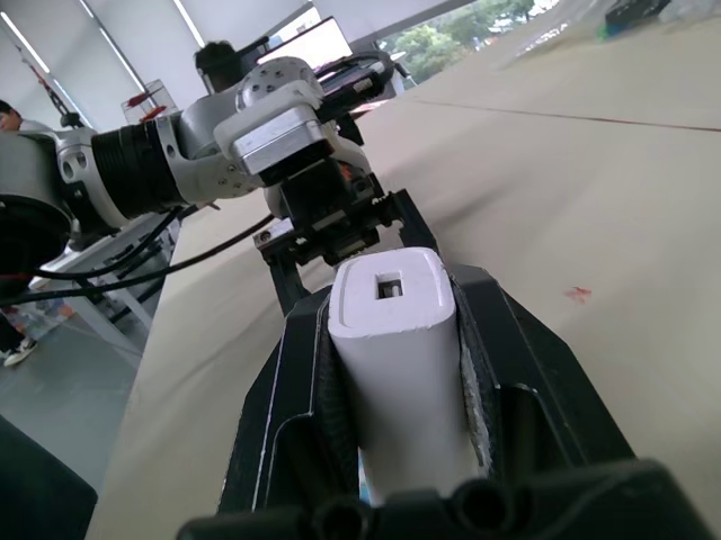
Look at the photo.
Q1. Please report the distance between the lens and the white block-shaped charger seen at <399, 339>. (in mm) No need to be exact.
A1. ~70 millimetres

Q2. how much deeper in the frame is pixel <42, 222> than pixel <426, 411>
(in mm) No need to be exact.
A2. ~181 millimetres

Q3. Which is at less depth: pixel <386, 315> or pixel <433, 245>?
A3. Pixel <386, 315>

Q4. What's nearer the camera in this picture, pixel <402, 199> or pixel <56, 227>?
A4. Pixel <402, 199>

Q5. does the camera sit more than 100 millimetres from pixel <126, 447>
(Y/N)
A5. Y

